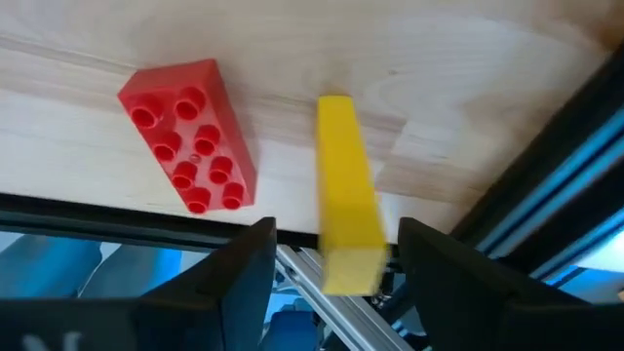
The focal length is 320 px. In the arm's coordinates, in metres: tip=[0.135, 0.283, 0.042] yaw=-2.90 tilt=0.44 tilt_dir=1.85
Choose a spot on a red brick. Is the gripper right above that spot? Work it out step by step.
Red brick: pixel (190, 136)
Spot straight below the gripper: (340, 228)
Gap right in the image ≈ -0.056 m
Gap up in the image ≈ 0.016 m
Image right, in the arm's axes = (cos(yaw), sin(yaw)) = (cos(-2.90), sin(-2.90)) = (-0.971, -0.239)
Image up, in the arm's axes = (-sin(yaw), cos(yaw)) = (0.239, -0.971)
Move = gap right * image right + gap up * image up = -0.056 * (-0.971, -0.239) + 0.016 * (0.239, -0.971) = (0.058, -0.002) m
New position = tip + move = (0.135, 0.283) + (0.058, -0.002) = (0.193, 0.281) m
Distance to move = sqrt(0.058^2 + (-0.002)^2) = 0.058 m
Lined up (within 0.02 m)? 0.058 >= 0.02, so no
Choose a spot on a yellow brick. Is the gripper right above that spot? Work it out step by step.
Yellow brick: pixel (343, 193)
Spot straight below the gripper: (340, 228)
Gap right in the image ≈ -0.001 m
Gap up in the image ≈ 0.022 m
Image right, in the arm's axes = (cos(yaw), sin(yaw)) = (cos(-2.90), sin(-2.90)) = (-0.971, -0.239)
Image up, in the arm's axes = (-sin(yaw), cos(yaw)) = (0.239, -0.971)
Move = gap right * image right + gap up * image up = -0.001 * (-0.971, -0.239) + 0.022 * (0.239, -0.971) = (0.006, -0.021) m
New position = tip + move = (0.135, 0.283) + (0.006, -0.021) = (0.141, 0.262) m
Distance to move = sqrt(0.006^2 + (-0.021)^2) = 0.022 m
Lined up (within 0.02 m)? 0.022 >= 0.02, so no
